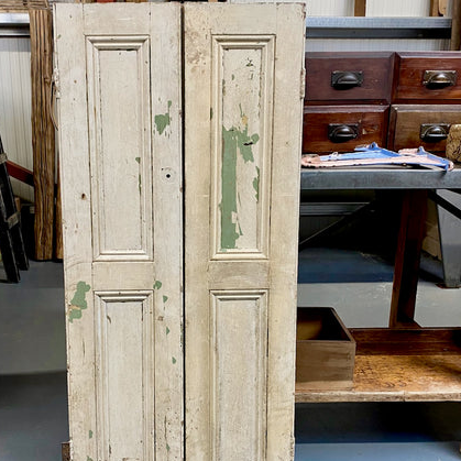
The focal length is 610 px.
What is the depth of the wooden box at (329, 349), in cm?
215.6
